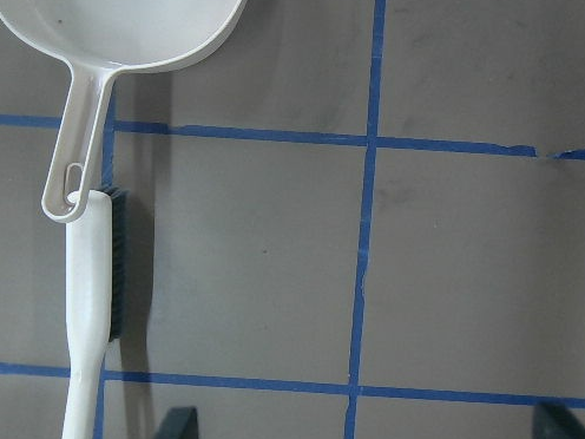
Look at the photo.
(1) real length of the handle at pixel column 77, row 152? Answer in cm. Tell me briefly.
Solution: It measures roughly 12.6 centimetres.
